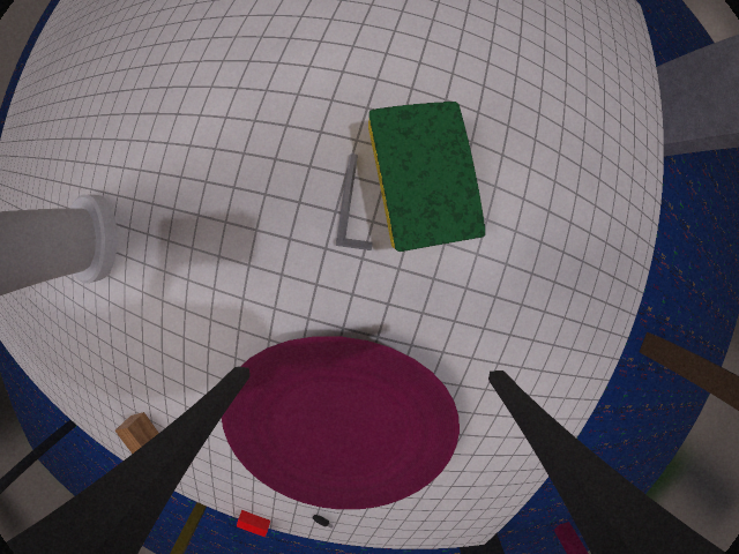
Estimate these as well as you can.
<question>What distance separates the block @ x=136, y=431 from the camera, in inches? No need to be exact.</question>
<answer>It's about 8 inches away.</answer>
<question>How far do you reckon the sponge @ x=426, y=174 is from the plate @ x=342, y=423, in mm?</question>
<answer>Roughly 206 millimeters in a straight line.</answer>
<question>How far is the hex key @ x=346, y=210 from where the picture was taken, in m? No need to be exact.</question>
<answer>The hex key @ x=346, y=210 sits about 0.19 meters away.</answer>
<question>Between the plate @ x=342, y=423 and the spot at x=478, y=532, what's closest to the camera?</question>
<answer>Closer: the plate @ x=342, y=423</answer>
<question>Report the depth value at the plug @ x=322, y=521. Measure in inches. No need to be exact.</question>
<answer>About 10 inches from the camera.</answer>
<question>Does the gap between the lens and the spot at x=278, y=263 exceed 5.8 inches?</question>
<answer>Yes.</answer>
